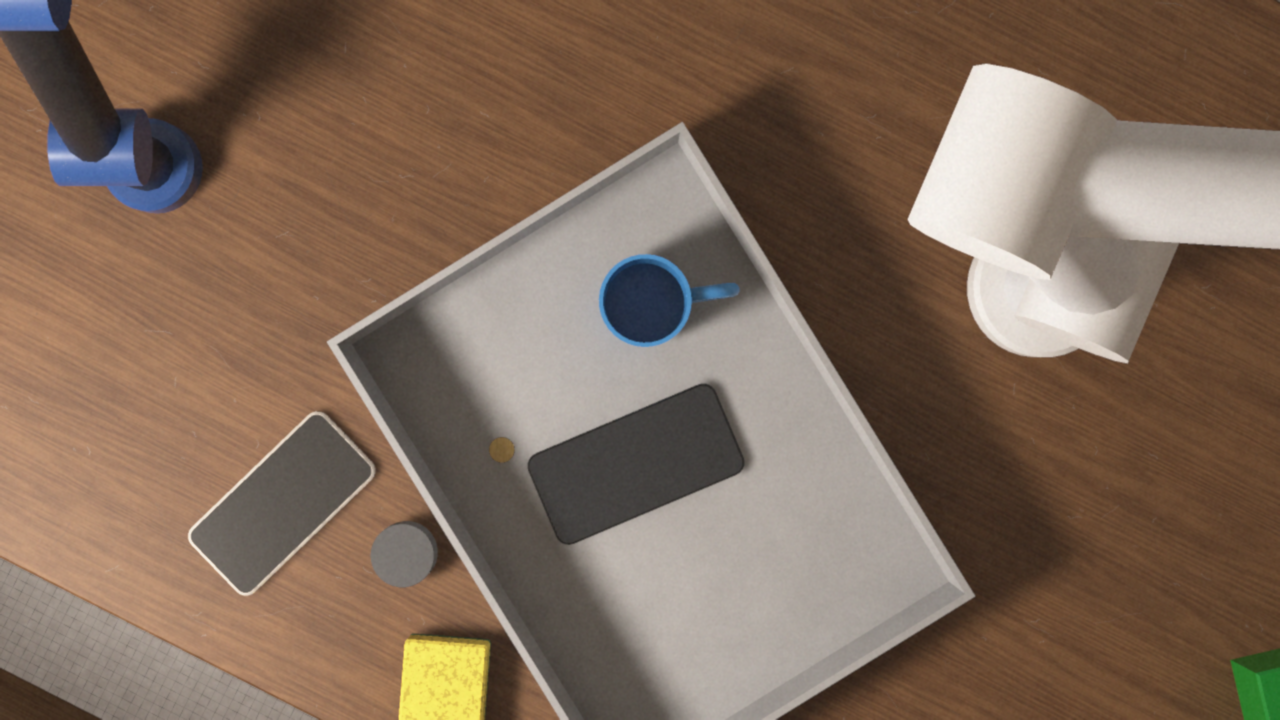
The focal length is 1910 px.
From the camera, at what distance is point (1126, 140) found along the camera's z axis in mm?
969

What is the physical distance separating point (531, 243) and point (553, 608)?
0.276m

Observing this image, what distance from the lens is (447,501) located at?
1.432m

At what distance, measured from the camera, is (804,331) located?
1.367 m

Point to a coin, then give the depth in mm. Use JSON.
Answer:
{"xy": [501, 449], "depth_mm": 1438}

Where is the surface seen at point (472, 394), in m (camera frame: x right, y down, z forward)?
(-0.127, 0.026, 1.439)

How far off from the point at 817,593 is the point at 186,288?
20.87 inches

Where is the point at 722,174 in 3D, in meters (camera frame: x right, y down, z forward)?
(0.062, -0.140, 1.441)

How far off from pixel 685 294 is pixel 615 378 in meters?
0.096

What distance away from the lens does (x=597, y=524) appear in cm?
143.2

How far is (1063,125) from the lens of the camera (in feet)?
3.116

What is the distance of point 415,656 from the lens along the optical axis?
4.631ft

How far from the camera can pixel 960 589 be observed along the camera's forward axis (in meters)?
1.384

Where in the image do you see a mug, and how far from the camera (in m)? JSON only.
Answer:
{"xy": [651, 299], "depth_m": 1.435}

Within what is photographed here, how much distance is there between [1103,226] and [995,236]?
0.067 metres

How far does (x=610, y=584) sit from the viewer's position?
1.440 m
